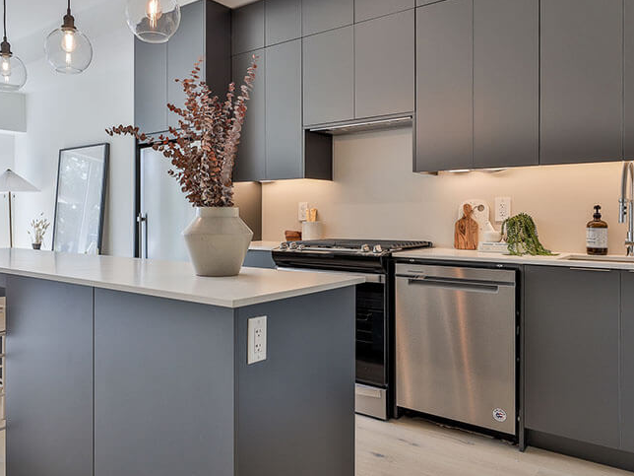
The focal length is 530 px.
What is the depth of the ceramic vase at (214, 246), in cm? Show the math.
Edge pixels: (217, 206), (217, 277)
Real size: about 26.3 cm
Size in pixels = 277 - 206 = 71 px
Depth = focal length * real size / size in pixels = 530 * 26.3 / 71 = 196.3 cm
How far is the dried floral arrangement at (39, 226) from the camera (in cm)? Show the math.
Edge pixels: (44, 214), (31, 243)
Real size: about 37.7 cm
Size in pixels = sqrt((44 - 31)^2 + (243 - 214)^2) = 32 px
Depth = focal length * real size / size in pixels = 530 * 37.7 / 32 = 624.4 cm
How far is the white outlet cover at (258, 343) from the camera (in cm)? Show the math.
Edge pixels: (257, 316), (256, 363)
Real size: about 13.6 cm
Size in pixels = sqrt((257 - 256)^2 + (363 - 316)^2) = 47 px
Depth = focal length * real size / size in pixels = 530 * 13.6 / 47 = 153.4 cm
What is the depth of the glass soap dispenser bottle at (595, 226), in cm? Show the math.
Edge pixels: (597, 204), (597, 255)
Real size: about 27.6 cm
Size in pixels = 255 - 204 = 51 px
Depth = focal length * real size / size in pixels = 530 * 27.6 / 51 = 286.8 cm
